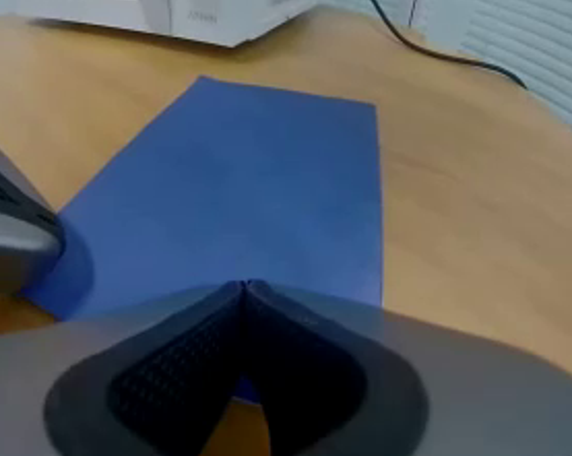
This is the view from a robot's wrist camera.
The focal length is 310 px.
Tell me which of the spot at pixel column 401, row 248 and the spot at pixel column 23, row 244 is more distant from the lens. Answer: The spot at pixel column 401, row 248.
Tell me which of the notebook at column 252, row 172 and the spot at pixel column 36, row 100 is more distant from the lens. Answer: The spot at pixel column 36, row 100.
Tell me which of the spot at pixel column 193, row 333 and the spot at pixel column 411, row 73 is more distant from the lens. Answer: The spot at pixel column 411, row 73.
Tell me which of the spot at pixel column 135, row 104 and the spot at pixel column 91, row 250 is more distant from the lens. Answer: The spot at pixel column 135, row 104.
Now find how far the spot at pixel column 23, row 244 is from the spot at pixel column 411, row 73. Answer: 351 millimetres.
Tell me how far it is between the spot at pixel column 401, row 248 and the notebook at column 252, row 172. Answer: 84 millimetres.
